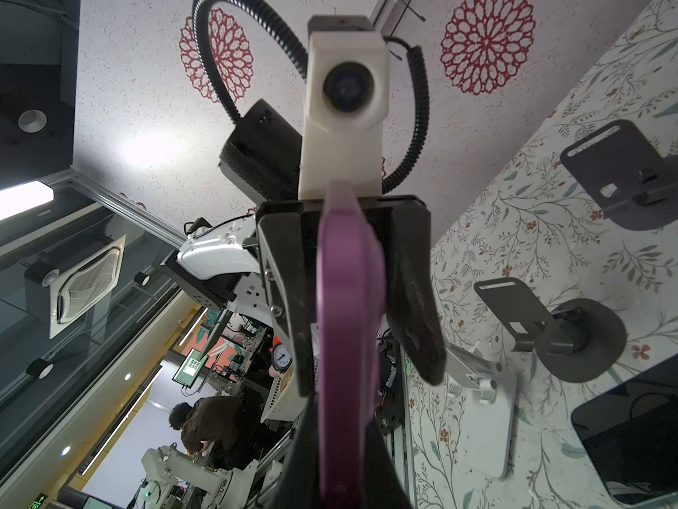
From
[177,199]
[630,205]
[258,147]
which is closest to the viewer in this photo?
[258,147]

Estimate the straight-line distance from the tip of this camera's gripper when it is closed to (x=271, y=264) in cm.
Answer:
6.5

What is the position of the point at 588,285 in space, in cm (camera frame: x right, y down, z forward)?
(27.5, 3.1, 31.3)

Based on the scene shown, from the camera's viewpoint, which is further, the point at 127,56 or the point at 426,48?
the point at 127,56

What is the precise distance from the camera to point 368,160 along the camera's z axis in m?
0.148

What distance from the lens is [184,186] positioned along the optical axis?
778 millimetres

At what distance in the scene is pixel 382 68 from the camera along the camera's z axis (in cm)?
11.8

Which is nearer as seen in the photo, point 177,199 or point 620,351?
point 620,351

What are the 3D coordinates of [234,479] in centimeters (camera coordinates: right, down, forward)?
(-34.8, 70.0, 96.4)

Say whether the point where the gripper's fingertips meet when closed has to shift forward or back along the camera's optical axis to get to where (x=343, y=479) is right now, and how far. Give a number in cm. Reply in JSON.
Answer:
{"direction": "back", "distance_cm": 3.6}

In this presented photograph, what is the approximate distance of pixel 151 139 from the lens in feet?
2.394

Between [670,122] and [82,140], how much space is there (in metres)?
1.175

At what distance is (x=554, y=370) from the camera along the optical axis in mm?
303

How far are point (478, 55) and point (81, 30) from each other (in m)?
0.872

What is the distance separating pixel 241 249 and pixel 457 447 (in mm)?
356

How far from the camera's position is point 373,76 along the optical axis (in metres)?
0.120

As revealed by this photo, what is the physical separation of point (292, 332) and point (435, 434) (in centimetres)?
38.5

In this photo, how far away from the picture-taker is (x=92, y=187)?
2.682ft

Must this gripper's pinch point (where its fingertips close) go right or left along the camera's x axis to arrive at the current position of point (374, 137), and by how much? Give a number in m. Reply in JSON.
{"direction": "right", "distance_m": 0.019}

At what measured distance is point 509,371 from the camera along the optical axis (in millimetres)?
341

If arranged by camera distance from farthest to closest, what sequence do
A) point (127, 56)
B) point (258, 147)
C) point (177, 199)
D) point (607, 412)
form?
point (177, 199) > point (127, 56) > point (607, 412) > point (258, 147)

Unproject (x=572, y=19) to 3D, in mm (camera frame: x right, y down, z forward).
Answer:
(432, -407, 512)

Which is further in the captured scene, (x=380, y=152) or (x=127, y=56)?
(x=127, y=56)

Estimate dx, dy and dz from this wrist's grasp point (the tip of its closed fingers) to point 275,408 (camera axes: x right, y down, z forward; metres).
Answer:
(-0.198, 0.402, 0.809)

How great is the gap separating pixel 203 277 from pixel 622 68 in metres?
0.702

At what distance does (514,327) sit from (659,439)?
117 mm

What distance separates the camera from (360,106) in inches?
5.06
